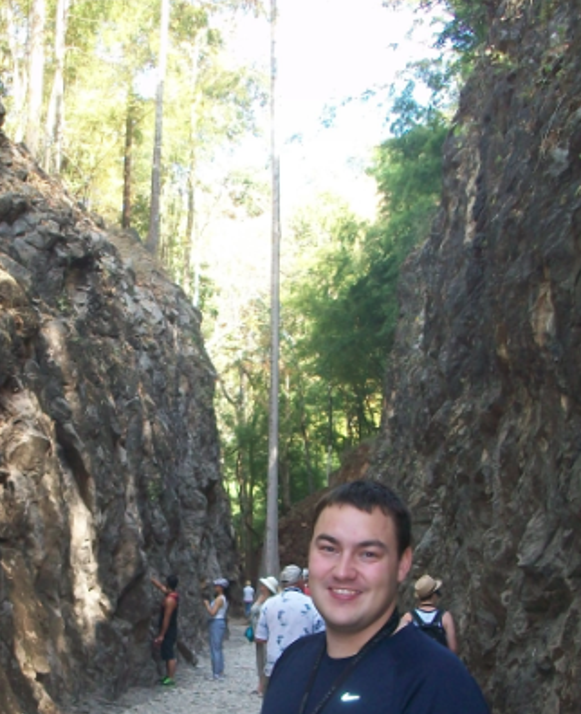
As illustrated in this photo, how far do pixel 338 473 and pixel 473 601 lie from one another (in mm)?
30035

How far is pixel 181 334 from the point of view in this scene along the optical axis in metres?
32.3

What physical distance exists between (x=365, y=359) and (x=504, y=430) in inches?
1037

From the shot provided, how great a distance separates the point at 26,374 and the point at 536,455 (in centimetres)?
675

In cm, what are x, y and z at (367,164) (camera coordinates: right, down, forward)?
(299, -746, 4208)

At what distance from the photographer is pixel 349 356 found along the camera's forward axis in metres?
39.8

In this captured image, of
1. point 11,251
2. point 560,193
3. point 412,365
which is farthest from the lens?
point 412,365

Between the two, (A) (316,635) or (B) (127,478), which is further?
(B) (127,478)

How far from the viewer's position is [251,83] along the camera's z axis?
4247 cm

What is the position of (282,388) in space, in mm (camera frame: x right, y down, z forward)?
(-387, 1512, 49610)

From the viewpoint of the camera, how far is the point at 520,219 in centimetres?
1307

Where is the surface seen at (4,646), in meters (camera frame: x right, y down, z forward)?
(-2.84, 2.86, 10.12)

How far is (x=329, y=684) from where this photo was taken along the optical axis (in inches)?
96.7

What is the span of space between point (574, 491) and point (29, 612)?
657cm

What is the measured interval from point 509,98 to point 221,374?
36497 mm

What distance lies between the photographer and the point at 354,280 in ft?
133

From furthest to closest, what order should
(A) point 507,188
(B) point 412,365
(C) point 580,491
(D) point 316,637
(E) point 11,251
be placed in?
(B) point 412,365
(E) point 11,251
(A) point 507,188
(C) point 580,491
(D) point 316,637

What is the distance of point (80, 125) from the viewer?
123ft

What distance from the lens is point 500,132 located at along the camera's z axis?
16.1m

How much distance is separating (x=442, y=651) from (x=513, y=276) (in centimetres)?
1085

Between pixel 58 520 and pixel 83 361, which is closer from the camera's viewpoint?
pixel 58 520

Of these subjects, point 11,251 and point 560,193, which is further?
point 11,251

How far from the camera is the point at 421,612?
28.0 feet
